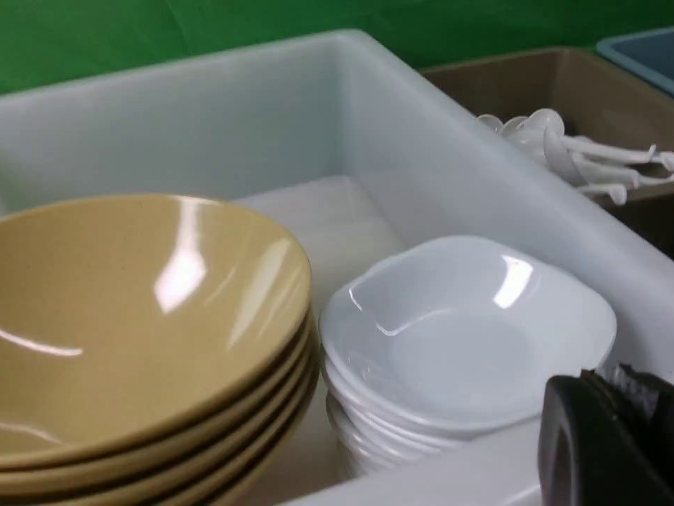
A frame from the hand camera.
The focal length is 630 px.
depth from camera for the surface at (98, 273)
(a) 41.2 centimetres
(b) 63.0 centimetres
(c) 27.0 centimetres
(a) 41.2 centimetres

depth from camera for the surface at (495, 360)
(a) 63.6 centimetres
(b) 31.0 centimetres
(b) 31.0 centimetres

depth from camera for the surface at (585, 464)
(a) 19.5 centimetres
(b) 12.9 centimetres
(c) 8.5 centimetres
(c) 8.5 centimetres

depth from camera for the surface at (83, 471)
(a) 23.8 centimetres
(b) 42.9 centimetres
(a) 23.8 centimetres

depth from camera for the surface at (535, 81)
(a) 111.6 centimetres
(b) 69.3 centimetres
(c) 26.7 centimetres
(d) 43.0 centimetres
(b) 69.3 centimetres

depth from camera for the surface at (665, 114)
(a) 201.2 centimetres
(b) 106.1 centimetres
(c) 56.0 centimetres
(c) 56.0 centimetres

